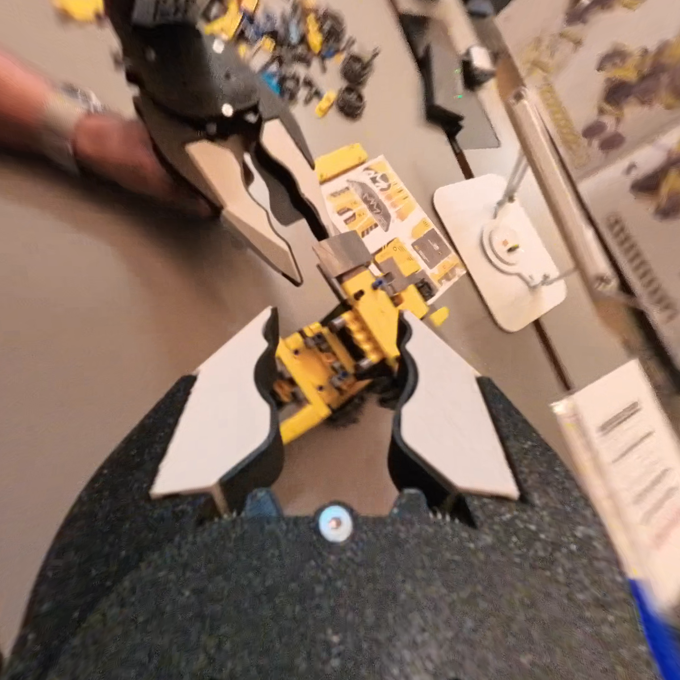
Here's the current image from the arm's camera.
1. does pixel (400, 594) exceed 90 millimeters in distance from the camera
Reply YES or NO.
NO.
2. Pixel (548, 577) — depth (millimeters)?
~48 millimeters.
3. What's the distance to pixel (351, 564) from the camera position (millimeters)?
~48 millimeters.
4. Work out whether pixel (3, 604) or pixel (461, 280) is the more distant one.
Pixel (461, 280).
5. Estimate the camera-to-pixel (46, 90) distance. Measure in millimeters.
~212 millimeters.
